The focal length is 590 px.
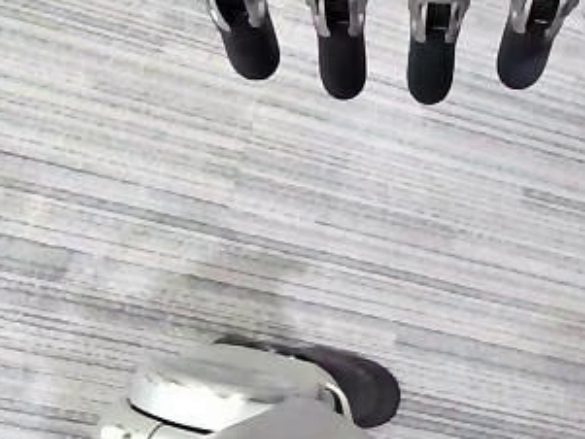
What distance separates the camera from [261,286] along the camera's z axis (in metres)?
0.565

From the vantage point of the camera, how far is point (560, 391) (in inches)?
21.17

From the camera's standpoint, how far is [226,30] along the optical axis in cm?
15.2

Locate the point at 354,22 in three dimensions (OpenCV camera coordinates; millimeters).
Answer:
(17, -52, 156)

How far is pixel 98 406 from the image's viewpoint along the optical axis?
543mm

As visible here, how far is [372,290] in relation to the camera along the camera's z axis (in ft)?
1.847

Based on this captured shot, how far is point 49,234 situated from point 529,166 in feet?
1.524

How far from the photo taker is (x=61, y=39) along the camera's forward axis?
2.033 ft

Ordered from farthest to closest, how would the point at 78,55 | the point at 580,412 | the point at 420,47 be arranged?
the point at 78,55
the point at 580,412
the point at 420,47

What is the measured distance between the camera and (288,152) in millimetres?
597

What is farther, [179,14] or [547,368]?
[179,14]

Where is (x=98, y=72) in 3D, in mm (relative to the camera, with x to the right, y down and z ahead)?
(-179, -139, 613)

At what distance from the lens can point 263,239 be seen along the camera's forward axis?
22.68 inches

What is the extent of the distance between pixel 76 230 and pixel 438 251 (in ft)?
1.092

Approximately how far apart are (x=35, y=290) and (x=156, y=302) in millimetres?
99

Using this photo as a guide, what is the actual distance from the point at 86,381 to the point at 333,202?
265 mm

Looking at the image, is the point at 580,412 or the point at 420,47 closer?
the point at 420,47

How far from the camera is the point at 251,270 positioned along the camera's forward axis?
0.569 m

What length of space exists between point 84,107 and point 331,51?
1.598 feet

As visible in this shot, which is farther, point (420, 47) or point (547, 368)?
point (547, 368)

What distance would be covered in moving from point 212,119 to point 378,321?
254mm

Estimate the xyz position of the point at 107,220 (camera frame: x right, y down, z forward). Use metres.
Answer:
(-0.162, 0.001, 0.580)

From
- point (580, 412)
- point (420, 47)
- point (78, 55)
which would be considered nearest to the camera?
point (420, 47)
